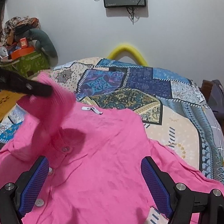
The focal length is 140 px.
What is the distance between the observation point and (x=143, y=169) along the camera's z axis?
107 millimetres

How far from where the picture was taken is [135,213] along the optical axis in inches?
6.55

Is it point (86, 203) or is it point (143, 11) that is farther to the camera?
point (143, 11)

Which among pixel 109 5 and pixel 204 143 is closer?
pixel 204 143

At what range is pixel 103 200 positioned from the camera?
18.0 cm

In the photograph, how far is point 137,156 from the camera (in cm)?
23.9

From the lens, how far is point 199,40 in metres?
1.057

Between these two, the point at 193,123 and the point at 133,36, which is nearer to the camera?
the point at 193,123

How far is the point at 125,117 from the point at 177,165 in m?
0.160

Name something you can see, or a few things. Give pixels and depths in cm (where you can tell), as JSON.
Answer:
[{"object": "pink knit buttoned cardigan", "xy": [98, 153], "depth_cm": 24.7}, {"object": "patchwork bedspread", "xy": [177, 108]}]

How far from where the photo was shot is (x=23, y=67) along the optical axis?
1265 millimetres

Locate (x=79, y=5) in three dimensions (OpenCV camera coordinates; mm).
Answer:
(-302, -1168, 1157)

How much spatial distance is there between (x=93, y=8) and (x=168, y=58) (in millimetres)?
925

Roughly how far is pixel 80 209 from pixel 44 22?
1.918 metres

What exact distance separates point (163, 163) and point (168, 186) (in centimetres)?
16.8

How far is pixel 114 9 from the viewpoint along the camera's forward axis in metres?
1.118

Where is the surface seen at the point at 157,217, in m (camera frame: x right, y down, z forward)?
(0.079, 0.164, 0.166)

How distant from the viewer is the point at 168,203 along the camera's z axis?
2.42 inches
